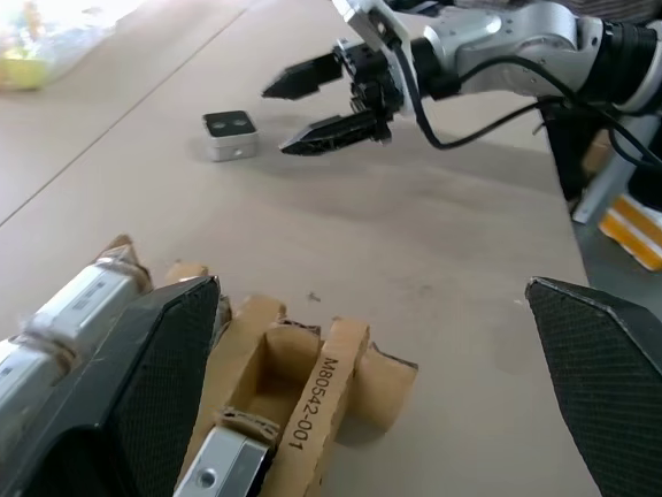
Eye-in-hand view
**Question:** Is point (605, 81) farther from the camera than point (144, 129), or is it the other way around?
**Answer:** point (144, 129)

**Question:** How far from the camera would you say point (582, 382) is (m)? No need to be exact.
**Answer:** 0.08 m

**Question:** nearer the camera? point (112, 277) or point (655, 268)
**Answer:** point (112, 277)

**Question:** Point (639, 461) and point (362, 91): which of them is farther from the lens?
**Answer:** point (362, 91)

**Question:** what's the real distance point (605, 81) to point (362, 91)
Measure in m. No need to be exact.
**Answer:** 0.18 m

